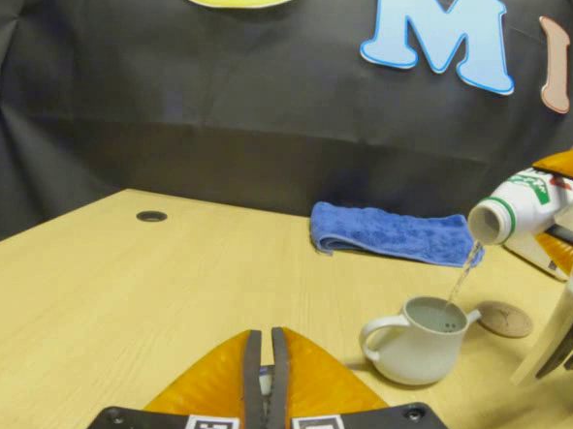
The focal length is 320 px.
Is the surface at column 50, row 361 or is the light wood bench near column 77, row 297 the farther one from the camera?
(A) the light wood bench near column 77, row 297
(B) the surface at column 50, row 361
(A)
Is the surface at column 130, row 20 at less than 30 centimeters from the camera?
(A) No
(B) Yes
(A)
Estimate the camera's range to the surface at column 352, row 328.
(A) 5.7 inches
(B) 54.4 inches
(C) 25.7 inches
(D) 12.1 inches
(D)
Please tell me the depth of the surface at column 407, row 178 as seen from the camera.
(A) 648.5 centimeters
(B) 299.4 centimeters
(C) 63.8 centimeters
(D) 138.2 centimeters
(C)
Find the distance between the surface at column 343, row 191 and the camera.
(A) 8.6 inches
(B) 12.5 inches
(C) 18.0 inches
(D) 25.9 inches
(D)
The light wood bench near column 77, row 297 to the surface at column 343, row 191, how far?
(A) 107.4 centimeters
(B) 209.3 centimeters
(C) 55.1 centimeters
(C)
